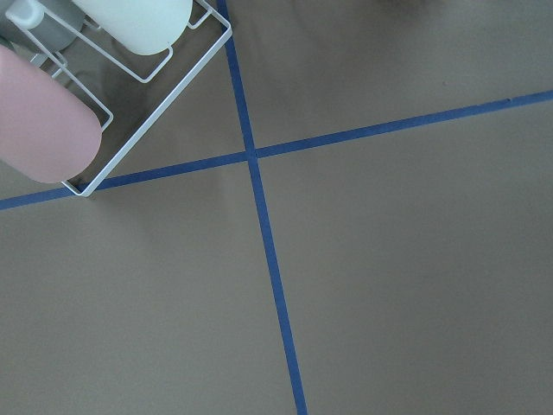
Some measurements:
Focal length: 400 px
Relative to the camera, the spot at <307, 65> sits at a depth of 406 mm.
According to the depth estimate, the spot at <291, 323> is 392 mm from the camera.
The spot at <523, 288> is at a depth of 392 mm.
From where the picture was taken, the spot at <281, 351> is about 391 mm away.
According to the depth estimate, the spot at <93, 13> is 280 mm from the camera.
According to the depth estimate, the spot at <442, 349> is 390 mm from the camera.
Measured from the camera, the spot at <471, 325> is 391 mm away.
